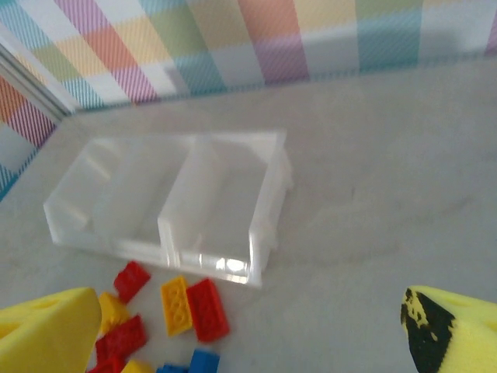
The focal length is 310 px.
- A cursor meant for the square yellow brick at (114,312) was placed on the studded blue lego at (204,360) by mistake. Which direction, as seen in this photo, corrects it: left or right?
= left
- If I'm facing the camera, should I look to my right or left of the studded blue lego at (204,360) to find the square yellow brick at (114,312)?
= right
